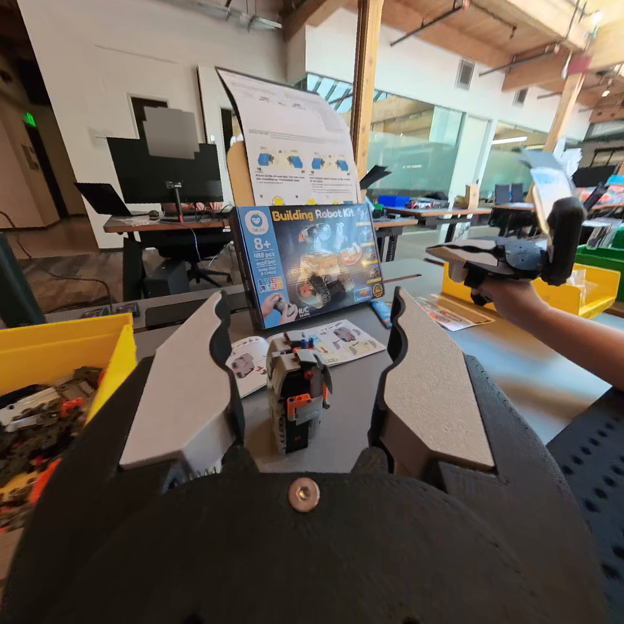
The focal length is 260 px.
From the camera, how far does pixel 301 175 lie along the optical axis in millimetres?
602

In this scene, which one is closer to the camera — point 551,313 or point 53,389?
point 53,389

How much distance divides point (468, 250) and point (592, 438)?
278 millimetres

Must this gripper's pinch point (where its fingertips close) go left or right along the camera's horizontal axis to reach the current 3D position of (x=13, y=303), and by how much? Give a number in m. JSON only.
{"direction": "left", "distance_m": 0.518}

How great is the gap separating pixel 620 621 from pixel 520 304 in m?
0.337

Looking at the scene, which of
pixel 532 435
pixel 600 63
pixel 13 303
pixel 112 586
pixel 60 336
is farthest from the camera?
pixel 600 63

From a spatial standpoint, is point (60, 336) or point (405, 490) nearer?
point (405, 490)

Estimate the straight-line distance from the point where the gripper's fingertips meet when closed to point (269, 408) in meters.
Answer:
0.206

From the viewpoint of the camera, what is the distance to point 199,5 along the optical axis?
3154mm

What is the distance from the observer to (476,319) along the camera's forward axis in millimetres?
574

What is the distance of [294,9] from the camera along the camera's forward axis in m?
3.475

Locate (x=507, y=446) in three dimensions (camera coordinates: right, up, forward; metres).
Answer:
(0.046, -0.032, 0.062)

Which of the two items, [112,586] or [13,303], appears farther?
[13,303]

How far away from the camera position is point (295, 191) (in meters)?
0.599

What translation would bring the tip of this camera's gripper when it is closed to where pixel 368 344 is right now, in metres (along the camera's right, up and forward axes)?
(0.103, -0.075, 0.325)

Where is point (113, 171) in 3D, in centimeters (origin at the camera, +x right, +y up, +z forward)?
(-266.2, 189.1, 351.3)

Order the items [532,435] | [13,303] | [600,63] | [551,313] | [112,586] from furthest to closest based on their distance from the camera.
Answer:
[600,63], [13,303], [551,313], [532,435], [112,586]

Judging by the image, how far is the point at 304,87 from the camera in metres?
3.999

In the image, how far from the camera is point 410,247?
4369mm

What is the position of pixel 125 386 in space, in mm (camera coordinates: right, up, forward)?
(-55, -22, 78)

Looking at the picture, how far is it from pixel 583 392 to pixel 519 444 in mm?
474

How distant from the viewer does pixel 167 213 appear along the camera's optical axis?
1748 mm

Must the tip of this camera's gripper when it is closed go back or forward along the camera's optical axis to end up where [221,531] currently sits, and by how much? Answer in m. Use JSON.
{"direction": "back", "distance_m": 0.107}

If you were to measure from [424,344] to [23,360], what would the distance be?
45.5cm

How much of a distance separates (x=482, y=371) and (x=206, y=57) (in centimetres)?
509.1

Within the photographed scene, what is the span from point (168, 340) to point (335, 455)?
0.249m

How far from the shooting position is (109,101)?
10.671 feet
